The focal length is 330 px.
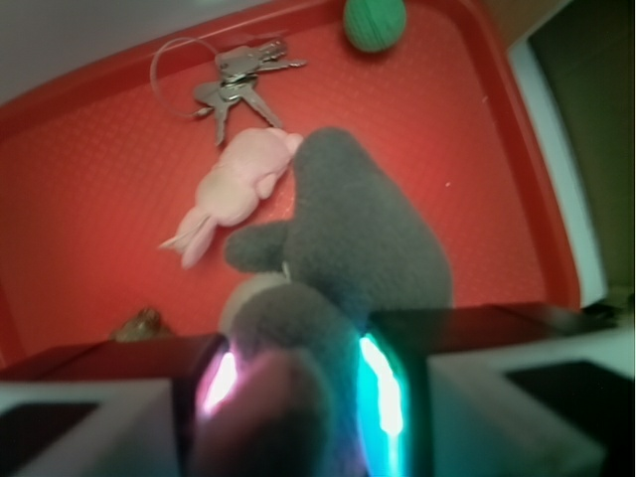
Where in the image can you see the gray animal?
[348,259]

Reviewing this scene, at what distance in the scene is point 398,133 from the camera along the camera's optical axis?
0.244 meters

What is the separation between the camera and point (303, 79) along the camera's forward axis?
0.242 metres

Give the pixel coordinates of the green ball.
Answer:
(374,22)

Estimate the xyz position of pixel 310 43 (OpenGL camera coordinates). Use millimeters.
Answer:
(6, 152, -243)

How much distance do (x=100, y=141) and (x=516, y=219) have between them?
32.0 centimetres

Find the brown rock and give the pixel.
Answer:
(138, 325)

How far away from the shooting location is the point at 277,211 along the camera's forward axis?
23.3cm

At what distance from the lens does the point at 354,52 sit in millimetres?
243

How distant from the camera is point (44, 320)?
0.765 feet

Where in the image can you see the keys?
(234, 85)

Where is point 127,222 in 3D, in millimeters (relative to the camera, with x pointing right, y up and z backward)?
(-128, 16, -237)

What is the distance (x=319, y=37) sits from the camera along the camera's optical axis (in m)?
0.243

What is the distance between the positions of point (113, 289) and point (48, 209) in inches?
3.17

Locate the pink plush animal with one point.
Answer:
(238, 189)

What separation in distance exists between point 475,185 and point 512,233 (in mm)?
46

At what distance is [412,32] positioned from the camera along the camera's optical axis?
242 millimetres

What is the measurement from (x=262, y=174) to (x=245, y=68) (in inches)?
3.49

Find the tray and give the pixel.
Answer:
(79,198)

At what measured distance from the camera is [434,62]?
24.4 centimetres
